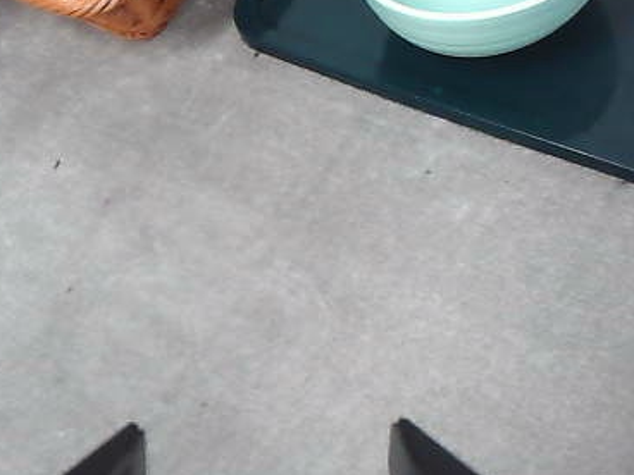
**Question:** Would you say the spot at pixel [174, 42] is behind the spot at pixel [416, 181], depth-wise, from the camera's view? Yes or no?
**Answer:** Yes

**Question:** Would you say the spot at pixel [540, 114] is behind the spot at pixel [574, 365], depth-wise, from the camera's view? Yes or no?
**Answer:** Yes

**Question:** how far away is the spot at pixel [450, 446] from the camera in this shot
Report lengths in inches.
**Answer:** Approx. 11.8 in

**Question:** Camera-to-spot at pixel [235, 419] range? Report lengths in inches.
**Answer:** Approx. 12.8 in

**Question:** does the spot at pixel [428, 231] exceed 30 in in distance from the camera
Yes or no?
**Answer:** No

